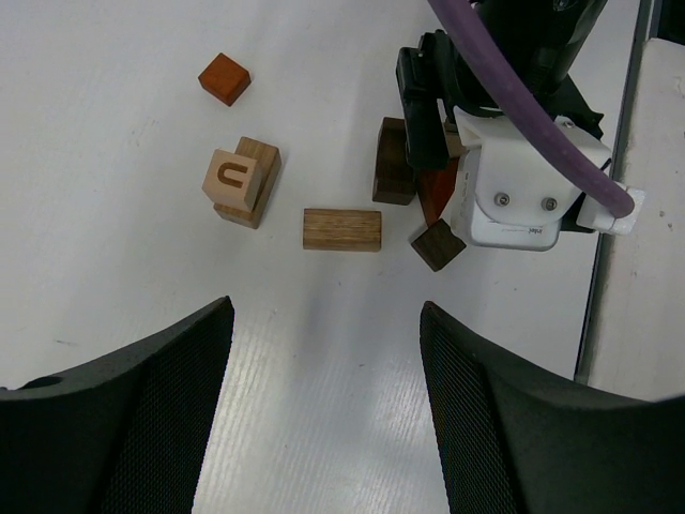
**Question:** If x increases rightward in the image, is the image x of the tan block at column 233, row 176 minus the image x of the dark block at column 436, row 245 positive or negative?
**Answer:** negative

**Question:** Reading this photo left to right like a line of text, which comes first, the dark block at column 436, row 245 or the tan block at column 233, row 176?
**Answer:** the tan block

